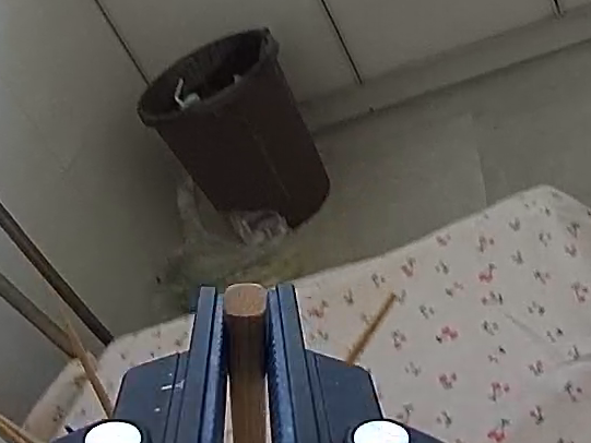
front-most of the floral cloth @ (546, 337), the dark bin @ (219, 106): the floral cloth
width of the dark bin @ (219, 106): 8 inches
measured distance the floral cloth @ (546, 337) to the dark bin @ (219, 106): 26 inches
